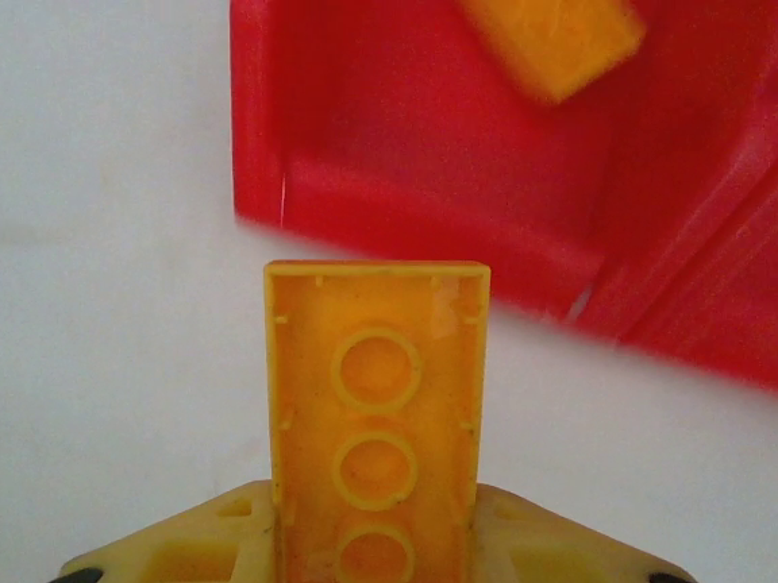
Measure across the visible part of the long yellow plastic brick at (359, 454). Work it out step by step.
Real size ≈ 3.1 cm
Edges: (273, 454), (477, 454)
Apparent size = 477 − 273 = 204 px
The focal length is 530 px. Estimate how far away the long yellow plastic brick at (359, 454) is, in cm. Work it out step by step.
Distance from the camera = focal length × real size ÷ apparent size = 530 × 3.1 ÷ 204 = 8.1 cm
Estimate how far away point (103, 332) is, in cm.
18.8
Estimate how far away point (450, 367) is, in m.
0.081
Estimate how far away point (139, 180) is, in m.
0.190
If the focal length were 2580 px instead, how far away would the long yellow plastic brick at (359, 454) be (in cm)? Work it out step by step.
Distance from the camera = focal length × real size ÷ apparent size = 2580 × 3.1 ÷ 204 = 39.2 cm
